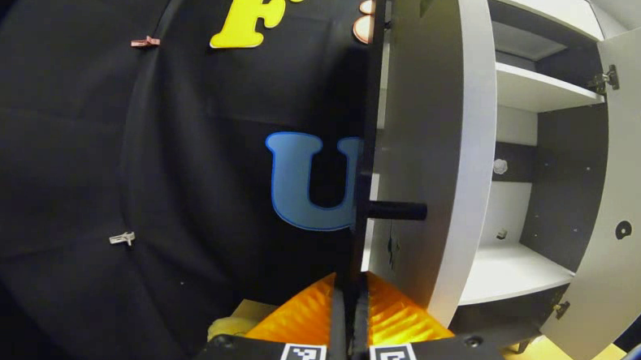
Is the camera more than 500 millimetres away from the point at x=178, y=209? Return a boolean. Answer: True
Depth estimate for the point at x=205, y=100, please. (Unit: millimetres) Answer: Approx. 705 millimetres.
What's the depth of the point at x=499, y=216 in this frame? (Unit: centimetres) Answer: Approx. 61.2 centimetres.
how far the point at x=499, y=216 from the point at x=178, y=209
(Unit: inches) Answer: Approx. 38.8 inches.
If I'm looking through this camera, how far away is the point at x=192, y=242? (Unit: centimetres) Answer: Approx. 78.4 centimetres.
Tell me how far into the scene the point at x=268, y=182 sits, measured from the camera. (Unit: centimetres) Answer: Approx. 73.7 centimetres.
